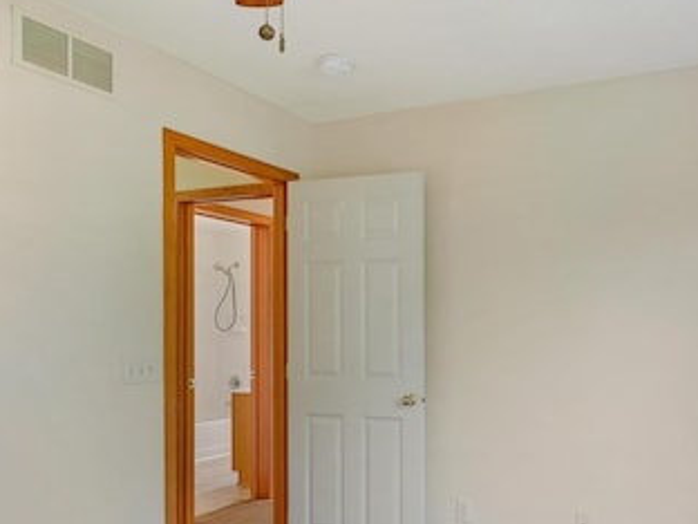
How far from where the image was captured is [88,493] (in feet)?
9.04

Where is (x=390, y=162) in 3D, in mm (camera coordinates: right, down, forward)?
(245, -531, 3762)

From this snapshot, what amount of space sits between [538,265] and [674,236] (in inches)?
25.6

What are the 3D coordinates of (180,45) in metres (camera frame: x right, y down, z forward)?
(-0.67, -0.89, 3.07)

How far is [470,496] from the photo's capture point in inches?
133

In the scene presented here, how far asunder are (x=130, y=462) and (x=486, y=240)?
6.15 feet

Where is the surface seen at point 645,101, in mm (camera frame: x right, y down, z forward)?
(1362, -734, 3016)

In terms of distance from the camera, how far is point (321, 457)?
3.66m

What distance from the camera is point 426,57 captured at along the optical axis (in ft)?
9.82

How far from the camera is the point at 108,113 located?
292 centimetres

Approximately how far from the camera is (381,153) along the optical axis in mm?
3799

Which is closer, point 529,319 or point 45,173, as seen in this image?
point 45,173

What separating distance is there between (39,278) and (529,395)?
2118 mm

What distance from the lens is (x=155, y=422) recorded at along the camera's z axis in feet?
9.90

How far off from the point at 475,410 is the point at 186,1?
2192mm

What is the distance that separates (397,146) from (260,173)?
28.6 inches

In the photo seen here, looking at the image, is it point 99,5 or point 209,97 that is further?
point 209,97

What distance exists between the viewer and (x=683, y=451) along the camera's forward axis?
2799 millimetres

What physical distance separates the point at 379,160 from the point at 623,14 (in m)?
1.61

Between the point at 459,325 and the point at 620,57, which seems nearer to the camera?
the point at 620,57

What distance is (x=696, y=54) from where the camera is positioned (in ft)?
9.16
